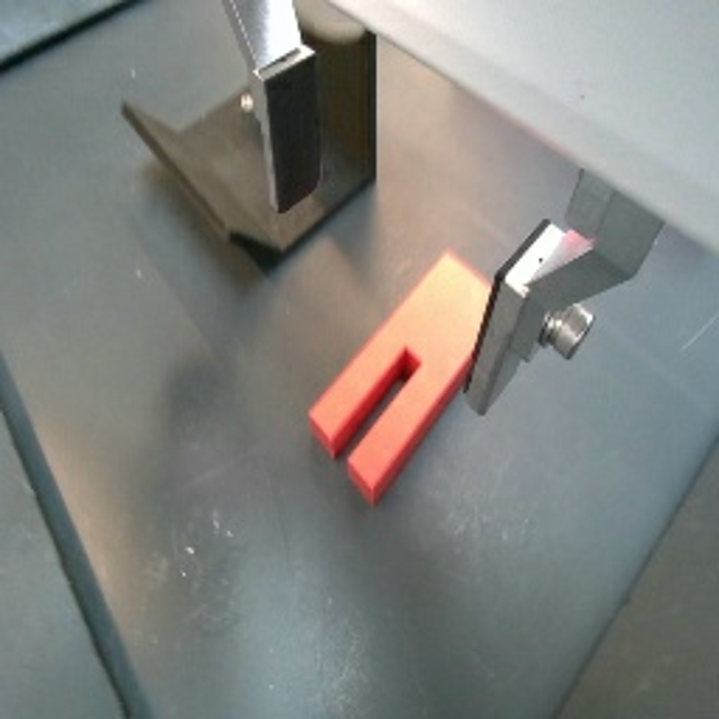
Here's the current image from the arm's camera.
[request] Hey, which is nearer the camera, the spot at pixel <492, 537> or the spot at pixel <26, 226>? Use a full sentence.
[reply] From the camera's viewpoint, the closer of the spot at pixel <492, 537> and the spot at pixel <26, 226> is the spot at pixel <492, 537>.
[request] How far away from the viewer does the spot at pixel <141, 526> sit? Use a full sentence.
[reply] From the lens, the spot at pixel <141, 526> is about 19.5 centimeters away.
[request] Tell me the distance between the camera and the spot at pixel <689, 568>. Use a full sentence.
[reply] The camera is separated from the spot at pixel <689, 568> by 16.0 centimeters.
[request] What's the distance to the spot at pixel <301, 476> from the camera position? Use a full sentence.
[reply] The distance from the camera to the spot at pixel <301, 476> comes out to 20.2 centimeters.
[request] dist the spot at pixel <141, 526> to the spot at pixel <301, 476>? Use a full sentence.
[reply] A string stretched from the spot at pixel <141, 526> to the spot at pixel <301, 476> would measure 7.3 centimeters.
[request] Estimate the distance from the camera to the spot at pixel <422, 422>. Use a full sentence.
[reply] The photo places the spot at pixel <422, 422> at a depth of 19.5 centimeters.
